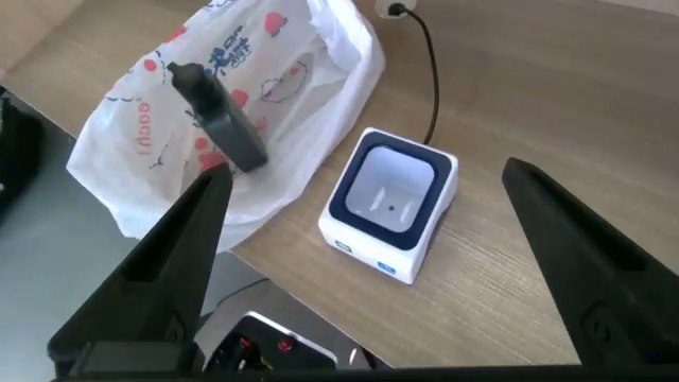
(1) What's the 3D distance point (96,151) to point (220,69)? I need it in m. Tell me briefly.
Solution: A string stretched from point (96,151) to point (220,69) would measure 0.168 meters.
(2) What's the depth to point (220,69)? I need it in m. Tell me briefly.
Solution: The camera sees point (220,69) at a depth of 0.421 meters.
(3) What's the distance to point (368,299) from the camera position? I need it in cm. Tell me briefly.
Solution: From the lens, point (368,299) is about 33.2 centimeters away.
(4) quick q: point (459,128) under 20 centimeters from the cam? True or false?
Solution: false
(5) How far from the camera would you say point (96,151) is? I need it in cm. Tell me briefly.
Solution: The range from the camera to point (96,151) is 32.8 centimeters.
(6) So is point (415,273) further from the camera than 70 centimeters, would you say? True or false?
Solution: false
